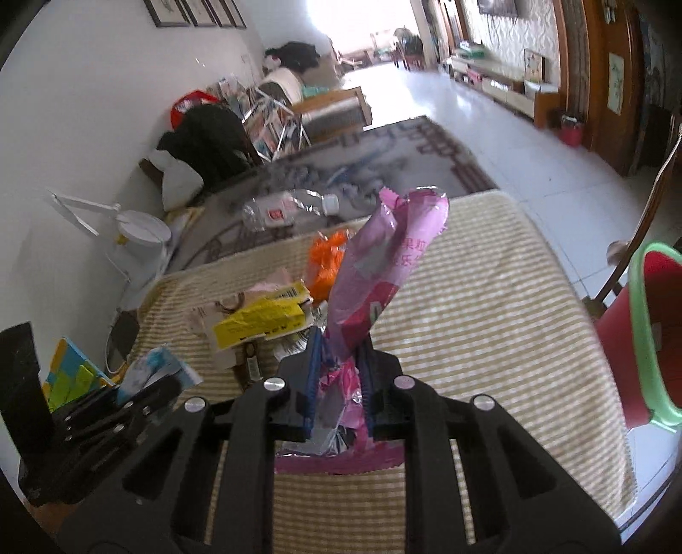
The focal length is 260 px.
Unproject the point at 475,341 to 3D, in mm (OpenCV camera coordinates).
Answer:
(142, 77, 238)

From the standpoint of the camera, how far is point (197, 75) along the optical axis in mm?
1041

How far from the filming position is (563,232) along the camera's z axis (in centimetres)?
101.1

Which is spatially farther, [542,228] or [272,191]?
[542,228]

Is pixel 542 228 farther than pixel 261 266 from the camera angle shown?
Yes

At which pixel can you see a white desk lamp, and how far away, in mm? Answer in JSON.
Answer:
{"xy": [141, 231], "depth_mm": 505}

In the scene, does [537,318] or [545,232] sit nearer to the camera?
[537,318]

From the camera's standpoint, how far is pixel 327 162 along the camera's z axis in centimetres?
56.4

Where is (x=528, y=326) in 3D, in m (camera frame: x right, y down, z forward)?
(0.203, 0.064, 0.223)

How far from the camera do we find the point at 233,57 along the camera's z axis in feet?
5.020

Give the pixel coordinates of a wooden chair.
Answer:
(645, 219)

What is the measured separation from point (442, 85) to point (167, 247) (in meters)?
3.764

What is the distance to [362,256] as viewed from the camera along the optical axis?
0.109 meters

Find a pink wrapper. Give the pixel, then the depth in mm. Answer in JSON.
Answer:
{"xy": [380, 273], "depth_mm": 97}

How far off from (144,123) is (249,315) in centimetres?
96.7

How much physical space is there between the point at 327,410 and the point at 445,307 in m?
0.210

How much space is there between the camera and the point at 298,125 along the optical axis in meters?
1.554

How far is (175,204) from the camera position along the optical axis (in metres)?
0.674

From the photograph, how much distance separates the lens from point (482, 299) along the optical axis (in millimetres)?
261

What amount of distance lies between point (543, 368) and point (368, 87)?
426.4 centimetres
